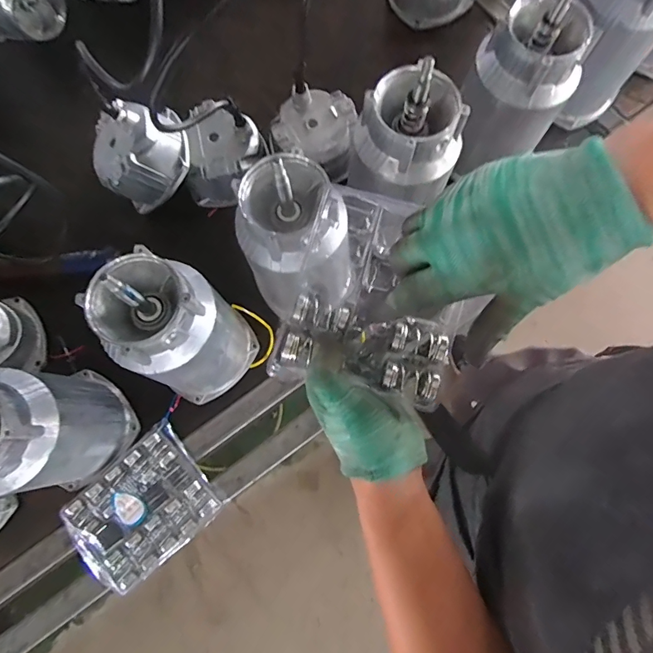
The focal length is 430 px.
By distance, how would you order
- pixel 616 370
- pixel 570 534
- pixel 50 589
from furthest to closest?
pixel 50 589 → pixel 616 370 → pixel 570 534

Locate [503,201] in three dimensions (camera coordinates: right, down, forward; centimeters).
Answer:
(10.2, -7.2, 24.5)

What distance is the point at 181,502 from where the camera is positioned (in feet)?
1.743

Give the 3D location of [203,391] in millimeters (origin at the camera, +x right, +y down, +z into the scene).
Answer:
(-159, 84, 549)

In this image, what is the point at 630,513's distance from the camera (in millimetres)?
220

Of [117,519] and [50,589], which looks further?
[50,589]

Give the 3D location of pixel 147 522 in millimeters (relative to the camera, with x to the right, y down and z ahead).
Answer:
(-220, 240, 522)

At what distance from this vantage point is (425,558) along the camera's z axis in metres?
0.309

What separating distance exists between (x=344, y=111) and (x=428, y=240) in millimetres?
414

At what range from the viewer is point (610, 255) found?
0.239m

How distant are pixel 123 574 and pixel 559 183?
605 millimetres

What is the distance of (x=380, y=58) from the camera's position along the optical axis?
0.711m

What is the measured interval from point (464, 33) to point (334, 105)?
1.006ft

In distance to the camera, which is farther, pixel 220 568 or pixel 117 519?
pixel 220 568

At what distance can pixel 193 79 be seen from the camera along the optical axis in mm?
723

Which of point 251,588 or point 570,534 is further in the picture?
point 251,588

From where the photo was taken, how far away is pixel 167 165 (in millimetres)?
570

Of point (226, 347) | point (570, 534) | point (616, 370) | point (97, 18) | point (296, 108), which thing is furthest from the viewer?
point (97, 18)

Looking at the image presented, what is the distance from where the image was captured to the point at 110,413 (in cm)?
52.0

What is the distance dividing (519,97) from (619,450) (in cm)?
40.6

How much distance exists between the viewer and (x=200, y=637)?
1.230 m

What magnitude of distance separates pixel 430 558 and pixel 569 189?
0.862 ft

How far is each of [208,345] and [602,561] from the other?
35.4 centimetres
